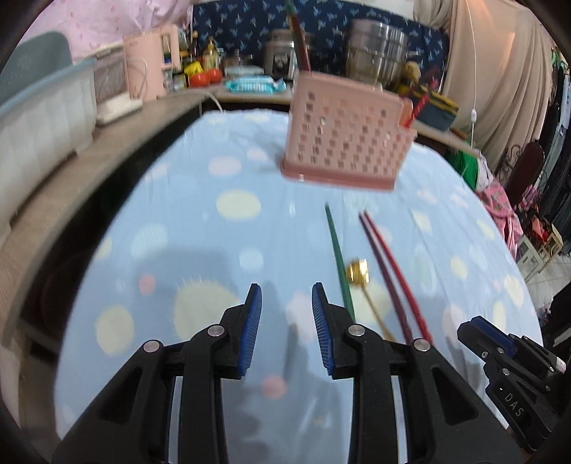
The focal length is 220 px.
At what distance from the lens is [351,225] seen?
255 millimetres

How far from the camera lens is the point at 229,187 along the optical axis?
0.276 m

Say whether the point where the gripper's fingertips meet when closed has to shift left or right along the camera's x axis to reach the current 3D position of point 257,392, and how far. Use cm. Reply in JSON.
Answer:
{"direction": "left", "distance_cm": 2.1}

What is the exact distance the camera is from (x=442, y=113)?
604mm

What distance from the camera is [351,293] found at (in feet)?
0.636

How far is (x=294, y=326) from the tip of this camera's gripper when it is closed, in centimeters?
5.8

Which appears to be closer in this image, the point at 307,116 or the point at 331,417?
the point at 331,417

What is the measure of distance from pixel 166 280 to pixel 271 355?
0.378ft

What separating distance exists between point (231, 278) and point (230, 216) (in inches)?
3.16

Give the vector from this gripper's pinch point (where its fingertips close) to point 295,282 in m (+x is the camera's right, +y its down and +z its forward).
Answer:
(0.009, 0.012, 0.066)

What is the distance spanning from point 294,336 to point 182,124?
51.5 centimetres

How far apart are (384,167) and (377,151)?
33mm

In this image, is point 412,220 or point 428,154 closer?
point 412,220

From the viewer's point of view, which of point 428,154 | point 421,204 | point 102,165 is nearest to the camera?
point 102,165

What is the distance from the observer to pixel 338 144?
26.4cm

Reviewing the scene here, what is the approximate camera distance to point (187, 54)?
73.0cm

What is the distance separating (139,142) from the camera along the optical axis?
11.79 inches

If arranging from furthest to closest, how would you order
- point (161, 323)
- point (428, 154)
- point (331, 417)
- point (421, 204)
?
1. point (428, 154)
2. point (421, 204)
3. point (161, 323)
4. point (331, 417)

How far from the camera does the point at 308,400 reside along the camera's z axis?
0.127 meters

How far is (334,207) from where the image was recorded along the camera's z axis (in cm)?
27.3

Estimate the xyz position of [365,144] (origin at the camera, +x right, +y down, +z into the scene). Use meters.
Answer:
(0.106, -0.116, 0.262)

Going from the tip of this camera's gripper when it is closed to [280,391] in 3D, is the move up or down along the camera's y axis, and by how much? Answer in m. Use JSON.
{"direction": "down", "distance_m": 0.083}

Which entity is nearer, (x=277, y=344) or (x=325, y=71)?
(x=277, y=344)

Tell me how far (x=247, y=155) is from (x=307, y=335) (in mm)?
281

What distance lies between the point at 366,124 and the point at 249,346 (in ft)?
0.888

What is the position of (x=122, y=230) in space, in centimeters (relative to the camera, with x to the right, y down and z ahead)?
(-19.8, -0.2, 21.1)

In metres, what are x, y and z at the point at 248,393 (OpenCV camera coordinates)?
(-0.027, 0.118, 0.127)
